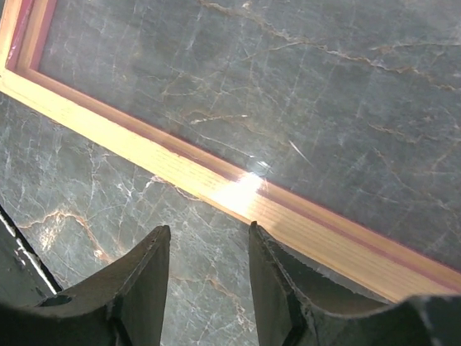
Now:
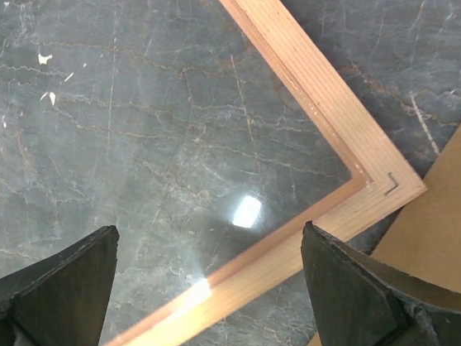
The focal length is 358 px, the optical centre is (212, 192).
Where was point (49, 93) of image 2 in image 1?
out of view
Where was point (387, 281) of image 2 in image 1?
on the gripper
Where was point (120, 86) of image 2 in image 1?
out of view
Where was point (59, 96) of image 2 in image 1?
out of view
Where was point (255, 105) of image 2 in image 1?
out of view
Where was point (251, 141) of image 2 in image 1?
out of view
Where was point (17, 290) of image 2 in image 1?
on the gripper
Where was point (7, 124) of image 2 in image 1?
out of view
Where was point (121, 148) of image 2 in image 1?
out of view
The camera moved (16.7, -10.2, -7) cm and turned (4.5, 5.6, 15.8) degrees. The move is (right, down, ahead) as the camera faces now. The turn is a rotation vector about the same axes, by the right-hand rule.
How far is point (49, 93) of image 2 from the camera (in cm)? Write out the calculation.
Same point in image 1: out of view, so can't triangulate
Depth ~ 22.3 cm
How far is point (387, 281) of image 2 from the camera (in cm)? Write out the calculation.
Same point in image 1: it moves with the camera, so can't triangulate
Depth ~ 8.5 cm
